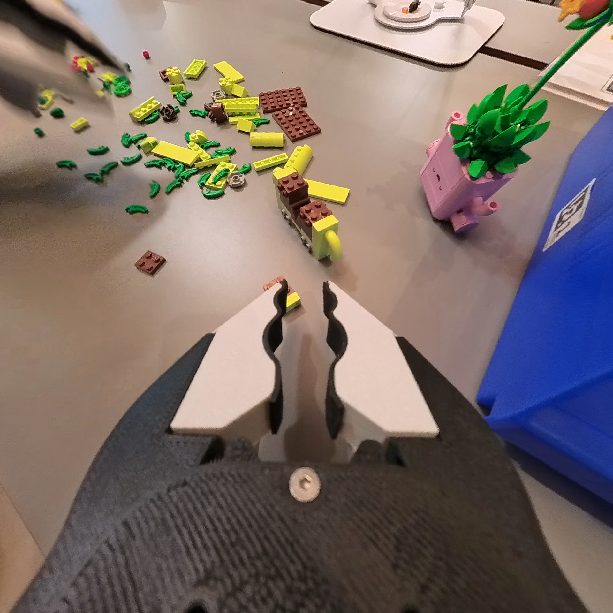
dist the partly built lime-and-brown model near x=305, y=212 to the spot at x=403, y=86 (centimetres): 24.4
measured depth of the partly built lime-and-brown model near x=305, y=212 (centimetres): 17.3
less depth (the pink block-shaped pot near x=457, y=192 vs the spot at x=391, y=391): spot at x=391, y=391
distance the blue bin near x=563, y=298 to the spot at x=545, y=198 (centimetres): 15.7
the spot at x=403, y=86 range from camera (centimetres): 28.8
camera distance the spot at x=481, y=206 minus the spot at x=413, y=537 (centimetres): 12.8
the blue bin near x=563, y=298 distance from lens (centimetres): 11.4
the spot at x=545, y=66 range from camera (centimetres): 29.6
